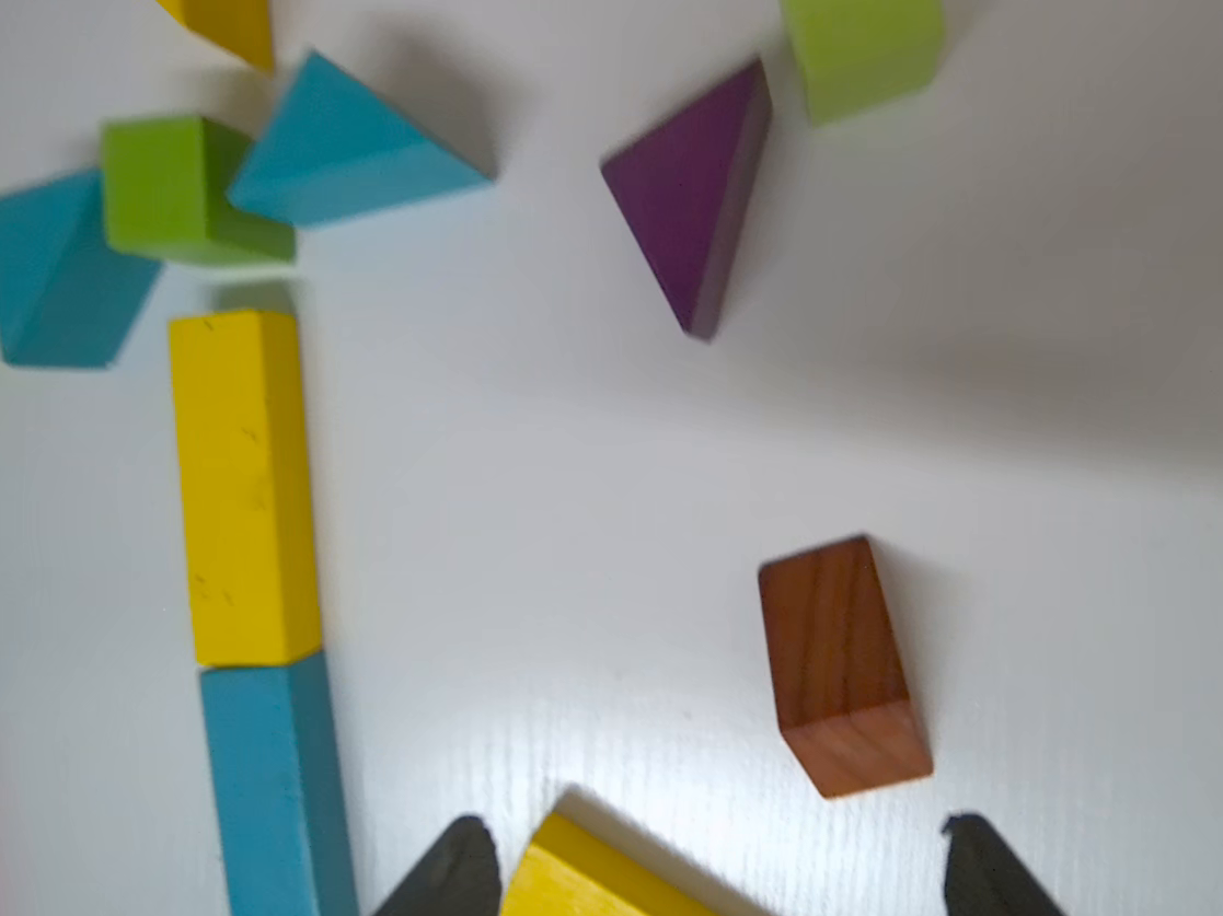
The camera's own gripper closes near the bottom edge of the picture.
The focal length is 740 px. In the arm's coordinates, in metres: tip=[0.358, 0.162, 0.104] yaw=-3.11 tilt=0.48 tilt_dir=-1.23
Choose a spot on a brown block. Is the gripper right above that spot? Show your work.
Brown block: pixel (849, 723)
Going straight down, the gripper lands at: (762, 668)
Gap right in the image ≈ 0.021 m
Gap up in the image ≈ -0.009 m
Image right, in the arm's axes = (cos(yaw), sin(yaw)) = (cos(-3.11), sin(-3.11)) = (-1.000, -0.032)
Image up, in the arm's axes = (-sin(yaw), cos(yaw)) = (0.032, -1.000)
Move = gap right × image right + gap up × image up = 0.021 × (-1.000, -0.032) + (-0.009) × (0.032, -1.000) = (-0.021, 0.008) m
Target = tip + move = (0.358, 0.162) + (-0.021, 0.008) = (0.337, 0.170) m
Length of the move = √((-0.021)² + 0.008²) = 0.022 m
Lined up (within 0.02 m)? 0.022 ≥ 0.02, so no
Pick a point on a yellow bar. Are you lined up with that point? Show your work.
Yellow bar: pixel (235, 355)
Going straight down, the gripper lands at: (762, 668)
Gap right in the image ≈ -0.144 m
Gap up in the image ≈ 0.072 m
Image right, in the arm's axes = (cos(yaw), sin(yaw)) = (cos(-3.11), sin(-3.11)) = (-1.000, -0.032)
Image up, in the arm's axes = (-sin(yaw), cos(yaw)) = (0.032, -1.000)
Move = gap right × image right + gap up × image up = -0.144 × (-1.000, -0.032) + 0.072 × (0.032, -1.000) = (0.146, -0.067) m
Target = tip + move = (0.358, 0.162) + (0.146, -0.067) = (0.504, 0.095) m
Length of the move = √(0.146² + (-0.067)²) = 0.161 m
Lined up (within 0.02 m)? 0.161 ≥ 0.02, so no
